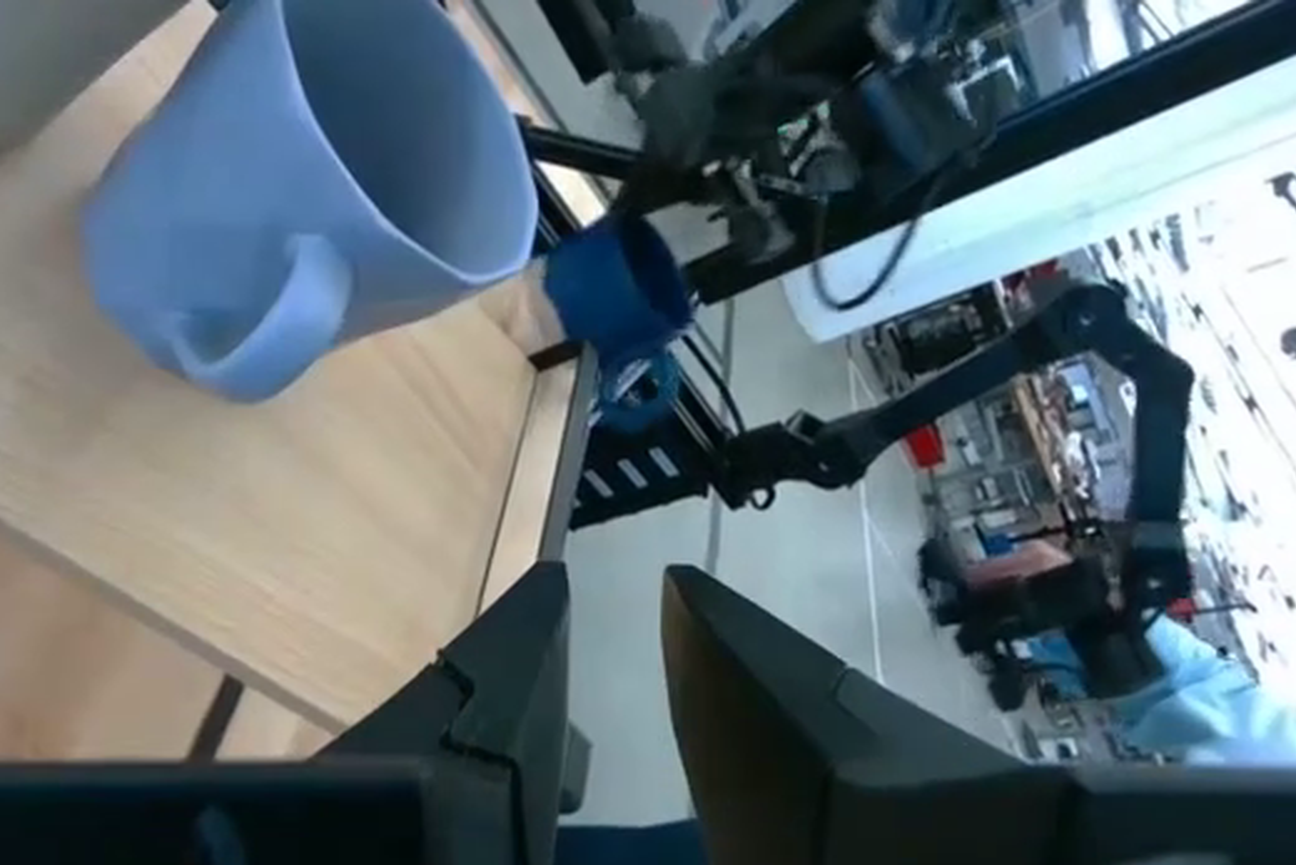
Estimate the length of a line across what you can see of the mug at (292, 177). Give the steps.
True size ~ 12.2 cm
Edges: (90, 279), (489, 79)
Size in the image = sqrt((489 - 90)**2 + (279 - 79)**2) = 446 px
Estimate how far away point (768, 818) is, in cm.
6.7
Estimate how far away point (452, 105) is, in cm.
23.0
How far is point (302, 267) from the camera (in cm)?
16.8
